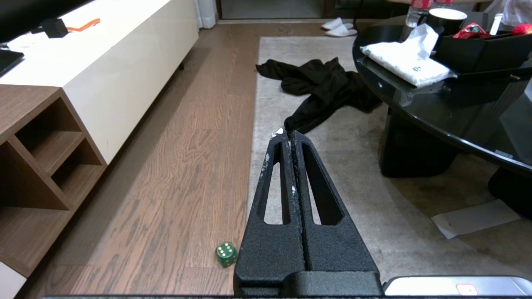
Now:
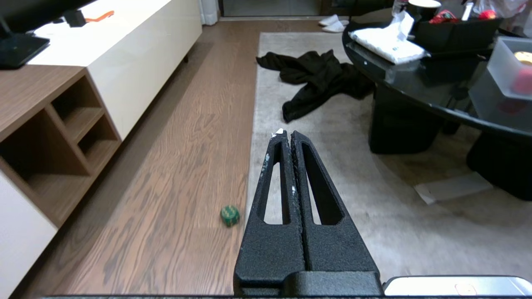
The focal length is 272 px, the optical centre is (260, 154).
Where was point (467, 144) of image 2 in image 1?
[488, 166]
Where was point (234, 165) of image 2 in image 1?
[231, 190]
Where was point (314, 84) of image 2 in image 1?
[319, 97]
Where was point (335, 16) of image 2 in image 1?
[338, 19]
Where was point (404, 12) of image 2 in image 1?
[424, 25]
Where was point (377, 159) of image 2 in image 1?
[389, 183]
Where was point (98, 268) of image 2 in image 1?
out of view
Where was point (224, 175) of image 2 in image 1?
[221, 202]
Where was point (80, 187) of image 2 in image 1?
[57, 224]
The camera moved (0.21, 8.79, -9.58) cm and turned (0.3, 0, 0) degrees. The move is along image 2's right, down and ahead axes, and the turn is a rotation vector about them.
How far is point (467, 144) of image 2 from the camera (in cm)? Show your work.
In image 1: (488, 166)
Lens distortion: too large to triangulate
Estimated depth ≈ 107.9 cm
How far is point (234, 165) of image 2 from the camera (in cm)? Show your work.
In image 1: (231, 190)
Lens distortion: small
Without the rotation = (231, 190) rotated by (-0.3, 0, 0) degrees = (231, 191)
Parallax in y = 191 - 165 = 26 px
Pixels from centre = 191 - 154 = 37 px
Depth = (focal length * move down - pixels from centre * move ahead) / parallax = (272 * 8.79 - 37 * (-9.58)) / 26 = (2390.88 - (-354.46)) / 26 = 2745.34 / 26 = 105.6 cm
